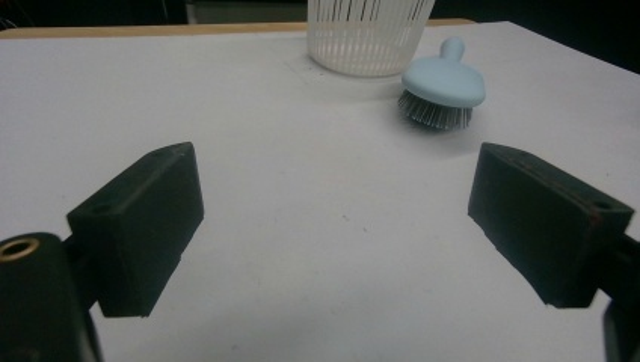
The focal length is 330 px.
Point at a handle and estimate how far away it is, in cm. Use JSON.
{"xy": [452, 49], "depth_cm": 32.4}
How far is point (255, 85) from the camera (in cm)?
31.7
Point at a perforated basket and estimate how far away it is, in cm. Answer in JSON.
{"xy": [366, 32], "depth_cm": 32.5}
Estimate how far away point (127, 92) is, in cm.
27.4
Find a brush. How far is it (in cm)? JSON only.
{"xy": [443, 94], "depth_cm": 26.0}
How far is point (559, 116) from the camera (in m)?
0.36
